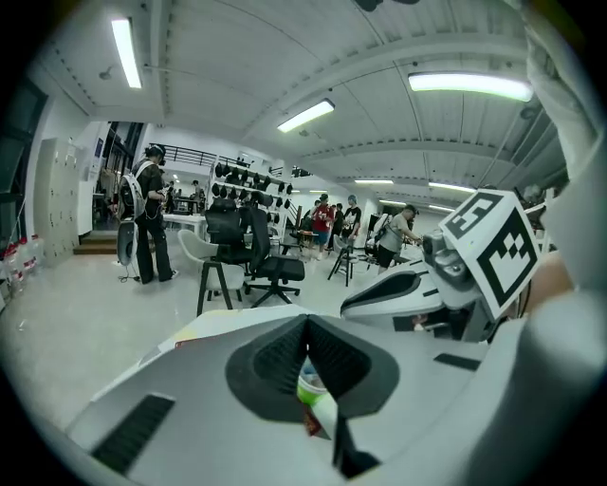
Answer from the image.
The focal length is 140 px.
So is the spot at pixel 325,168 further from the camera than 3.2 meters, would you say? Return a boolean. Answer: true
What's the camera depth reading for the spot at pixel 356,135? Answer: approximately 2.38 meters
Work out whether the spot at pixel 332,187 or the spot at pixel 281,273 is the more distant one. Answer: the spot at pixel 332,187
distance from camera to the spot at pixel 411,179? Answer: approximately 3.47 meters
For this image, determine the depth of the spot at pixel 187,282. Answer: approximately 1.49 meters
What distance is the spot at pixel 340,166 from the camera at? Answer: approximately 4.13 meters
